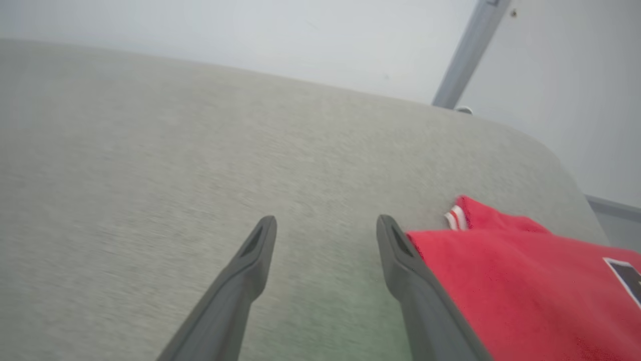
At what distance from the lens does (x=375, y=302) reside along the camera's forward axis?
0.537 feet

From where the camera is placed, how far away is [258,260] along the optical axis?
82 millimetres

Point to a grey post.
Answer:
(470, 50)

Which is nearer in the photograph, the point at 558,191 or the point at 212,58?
the point at 558,191

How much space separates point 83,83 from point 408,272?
419mm

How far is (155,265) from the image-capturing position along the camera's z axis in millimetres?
161

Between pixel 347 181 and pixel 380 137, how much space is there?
92 mm

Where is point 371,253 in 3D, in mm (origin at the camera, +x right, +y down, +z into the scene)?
(39, 56, 187)

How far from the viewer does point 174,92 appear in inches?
11.74

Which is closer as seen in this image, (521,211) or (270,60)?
(521,211)

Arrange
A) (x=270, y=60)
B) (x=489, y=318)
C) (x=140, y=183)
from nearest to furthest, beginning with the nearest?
1. (x=489, y=318)
2. (x=140, y=183)
3. (x=270, y=60)

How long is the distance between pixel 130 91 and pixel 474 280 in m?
0.393

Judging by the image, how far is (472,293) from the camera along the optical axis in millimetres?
147

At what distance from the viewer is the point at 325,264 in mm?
176

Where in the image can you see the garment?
(506, 286)

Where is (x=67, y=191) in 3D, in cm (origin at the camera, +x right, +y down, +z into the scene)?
(-20.2, 0.9, 18.8)

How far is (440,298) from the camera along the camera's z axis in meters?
0.067

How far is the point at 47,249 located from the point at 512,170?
436 mm

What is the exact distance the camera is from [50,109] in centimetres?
25.1
